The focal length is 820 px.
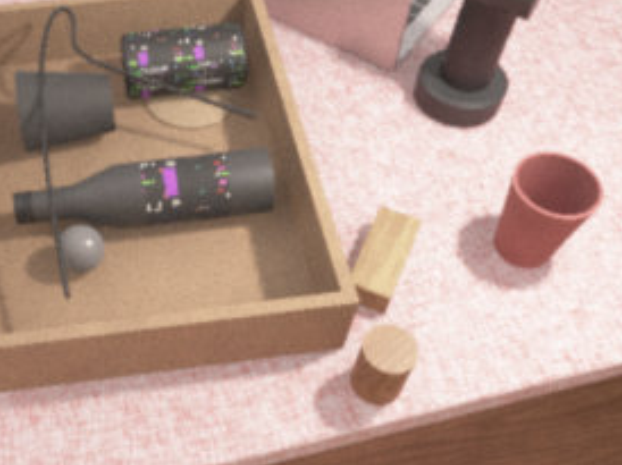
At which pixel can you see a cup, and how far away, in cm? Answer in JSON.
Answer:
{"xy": [64, 107], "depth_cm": 73.6}

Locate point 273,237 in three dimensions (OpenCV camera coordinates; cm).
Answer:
(-3.5, 0.4, 75.7)

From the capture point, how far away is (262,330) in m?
0.64

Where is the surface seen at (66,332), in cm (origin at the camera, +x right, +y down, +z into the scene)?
(-18.2, 7.5, 59.1)

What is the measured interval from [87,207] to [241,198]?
0.14 metres

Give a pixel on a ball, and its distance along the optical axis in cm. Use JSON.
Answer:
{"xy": [82, 248], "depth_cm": 67.6}

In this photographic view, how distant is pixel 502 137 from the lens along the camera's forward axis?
870 millimetres

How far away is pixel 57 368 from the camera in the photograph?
2.035 feet

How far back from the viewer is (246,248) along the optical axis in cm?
74.5

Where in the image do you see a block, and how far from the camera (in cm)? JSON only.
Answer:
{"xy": [384, 257], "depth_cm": 72.7}

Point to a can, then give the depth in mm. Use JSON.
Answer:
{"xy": [185, 60], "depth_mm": 797}

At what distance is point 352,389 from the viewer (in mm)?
678

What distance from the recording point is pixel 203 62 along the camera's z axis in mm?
802

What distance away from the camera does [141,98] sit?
820mm

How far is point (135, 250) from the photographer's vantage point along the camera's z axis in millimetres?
728
